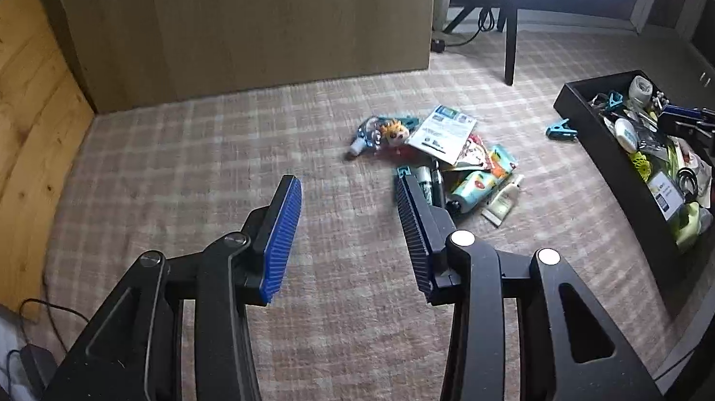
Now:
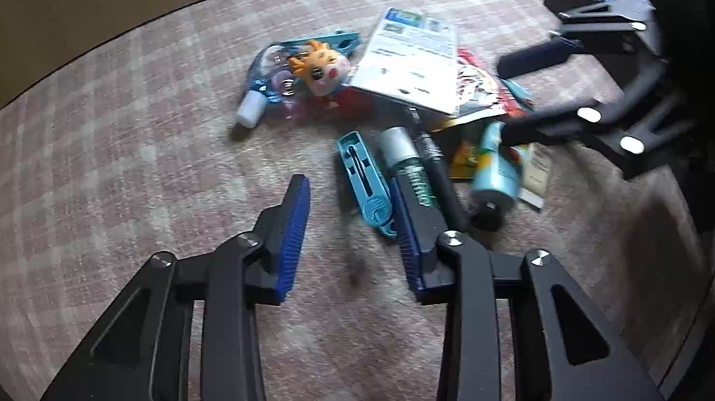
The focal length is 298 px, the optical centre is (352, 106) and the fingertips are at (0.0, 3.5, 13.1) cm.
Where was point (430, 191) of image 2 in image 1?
[433, 197]
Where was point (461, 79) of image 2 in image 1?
[465, 149]
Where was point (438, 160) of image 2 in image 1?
[440, 183]
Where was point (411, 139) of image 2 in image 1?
[430, 172]
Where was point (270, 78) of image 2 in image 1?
[369, 133]
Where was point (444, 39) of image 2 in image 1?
[465, 127]
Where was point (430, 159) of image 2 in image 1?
[436, 182]
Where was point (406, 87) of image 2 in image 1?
[435, 148]
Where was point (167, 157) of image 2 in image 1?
[308, 160]
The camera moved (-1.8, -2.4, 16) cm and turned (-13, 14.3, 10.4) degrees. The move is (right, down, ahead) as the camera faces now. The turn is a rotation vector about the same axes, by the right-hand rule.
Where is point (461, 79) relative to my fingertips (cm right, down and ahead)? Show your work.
Match in image 1: (465, 149)
Lens distortion: too large to triangulate
Depth ≈ 16.1 cm
Right of the camera ≈ 6.2 cm
Down from the camera ≈ -1.5 cm
From the fingertips = (right, down, depth) − fingertips = (6.2, -1.5, 16.1) − (0.0, 3.5, 13.1) = (6.2, -5.0, 3.0) cm
Between the fingers? no
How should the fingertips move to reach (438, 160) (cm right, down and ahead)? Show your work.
Match in image 1: (440, 183)
Lens distortion: too large to triangulate
Depth ≈ 13.4 cm
Right of the camera ≈ 4.0 cm
Down from the camera ≈ 2.5 cm
From the fingertips = (right, down, depth) − fingertips = (4.0, 2.5, 13.4) − (0.0, 3.5, 13.1) = (4.0, -1.0, 0.3) cm
Between the fingers? maybe
